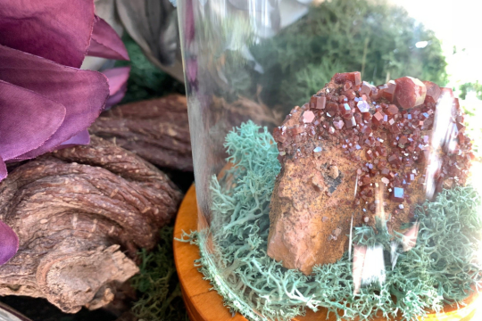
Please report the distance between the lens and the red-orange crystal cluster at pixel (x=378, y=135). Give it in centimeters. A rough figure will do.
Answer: Depth: 14 cm.
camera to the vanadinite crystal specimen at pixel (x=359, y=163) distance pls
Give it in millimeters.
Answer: About 138 mm.
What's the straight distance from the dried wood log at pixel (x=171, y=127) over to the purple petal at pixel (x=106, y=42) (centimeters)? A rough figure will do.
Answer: Around 4 cm.
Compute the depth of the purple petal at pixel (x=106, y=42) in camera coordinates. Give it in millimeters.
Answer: Around 166 mm.
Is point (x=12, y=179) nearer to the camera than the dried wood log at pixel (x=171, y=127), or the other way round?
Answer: Point (x=12, y=179), by the look of it.
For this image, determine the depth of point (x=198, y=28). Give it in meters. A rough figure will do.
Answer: 0.15 m, roughly.
